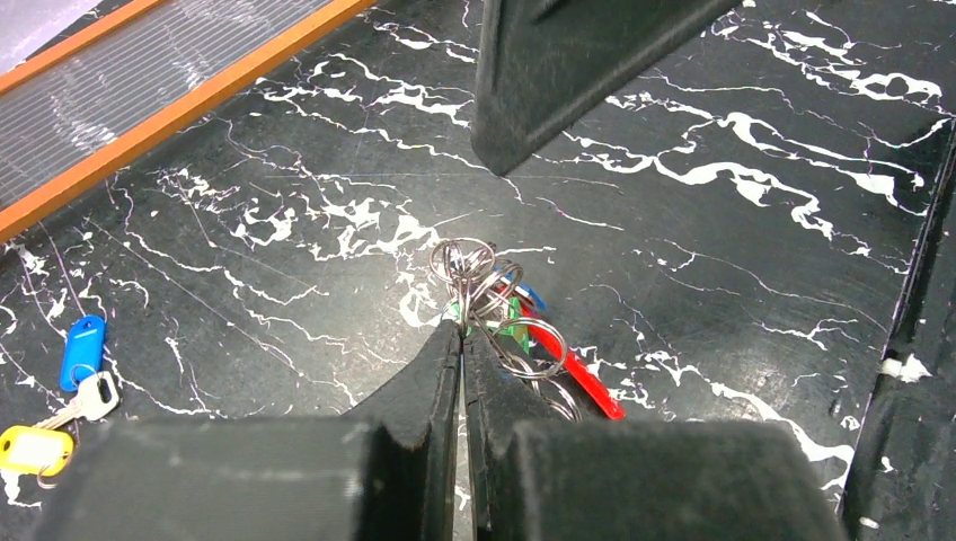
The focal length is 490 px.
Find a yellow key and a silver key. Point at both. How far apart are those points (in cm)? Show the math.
Yellow key: at (34, 448), depth ~ 25.6 cm
Silver key: at (88, 406), depth ~ 26.6 cm
Gap across the image ~ 2.9 cm
Depth gap = 26.6 - 25.6 = 1.0 cm
Distance = sqrt(gap across the image**2 + depth gap**2) = sqrt(2.9**2 + 1.0**2) = 3.1 cm
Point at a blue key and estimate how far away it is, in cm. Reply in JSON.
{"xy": [88, 331], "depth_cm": 29.1}
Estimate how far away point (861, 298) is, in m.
0.231
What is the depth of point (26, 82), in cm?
40.9
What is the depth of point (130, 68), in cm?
39.9
